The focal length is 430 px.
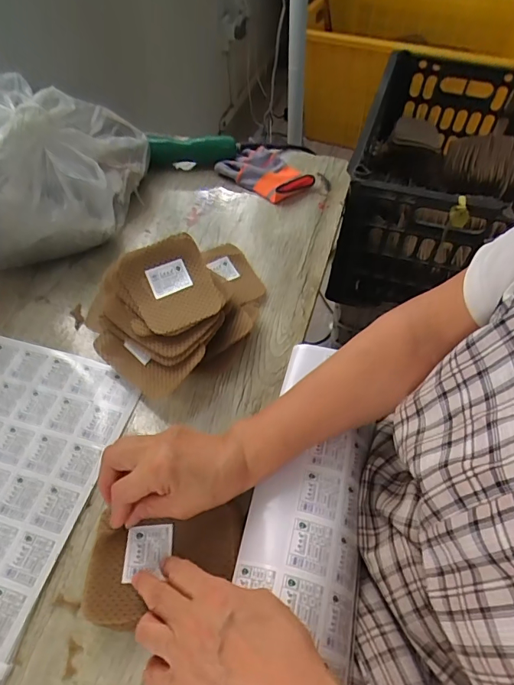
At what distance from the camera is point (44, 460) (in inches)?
17.58

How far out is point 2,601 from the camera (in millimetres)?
370

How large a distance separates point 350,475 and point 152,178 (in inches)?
23.49

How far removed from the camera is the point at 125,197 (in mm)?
664

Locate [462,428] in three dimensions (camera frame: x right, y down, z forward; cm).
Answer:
(13.0, 5.4, 27.2)

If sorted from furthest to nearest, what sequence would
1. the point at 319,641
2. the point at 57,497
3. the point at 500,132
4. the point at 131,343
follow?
1. the point at 500,132
2. the point at 131,343
3. the point at 57,497
4. the point at 319,641

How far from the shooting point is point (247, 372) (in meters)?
0.502

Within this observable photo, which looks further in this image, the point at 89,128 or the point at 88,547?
the point at 89,128

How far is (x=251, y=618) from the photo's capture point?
281mm

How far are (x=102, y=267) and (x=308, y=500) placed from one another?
44.0cm

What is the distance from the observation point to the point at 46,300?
0.586 metres

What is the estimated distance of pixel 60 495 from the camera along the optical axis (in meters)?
0.422

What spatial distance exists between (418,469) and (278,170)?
0.571 meters

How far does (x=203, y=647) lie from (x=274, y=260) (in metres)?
0.450

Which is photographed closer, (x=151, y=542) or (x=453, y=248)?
(x=151, y=542)

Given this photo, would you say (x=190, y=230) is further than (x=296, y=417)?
Yes

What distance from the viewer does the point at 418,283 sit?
29.94 inches

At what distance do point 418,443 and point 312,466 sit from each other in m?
0.127

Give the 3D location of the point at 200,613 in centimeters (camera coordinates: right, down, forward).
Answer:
(-3.8, 18.3, 29.1)

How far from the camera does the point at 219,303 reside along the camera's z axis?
48.1 cm

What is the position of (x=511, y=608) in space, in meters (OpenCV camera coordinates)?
(0.125, 0.131, 0.213)

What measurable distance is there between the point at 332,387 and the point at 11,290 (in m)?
0.481

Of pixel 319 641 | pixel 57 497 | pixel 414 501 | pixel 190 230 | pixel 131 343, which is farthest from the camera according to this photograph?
pixel 190 230
